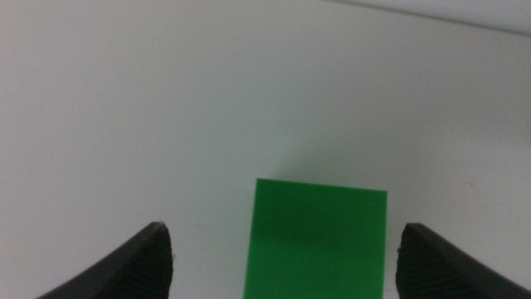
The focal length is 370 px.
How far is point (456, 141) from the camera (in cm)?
18.6
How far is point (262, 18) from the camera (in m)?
0.20
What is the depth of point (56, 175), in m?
0.18
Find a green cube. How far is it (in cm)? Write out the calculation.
Pixel: (318, 244)
Endpoints: (250, 238), (383, 251)
Size in the image = √((383 - 250)² + (251 - 238)²) = 134 px
Physical size ≈ 4.8 cm
Distance from the camera = focal length × physical size / size in the image = 370 × 4.8 / 134 = 13.3 cm
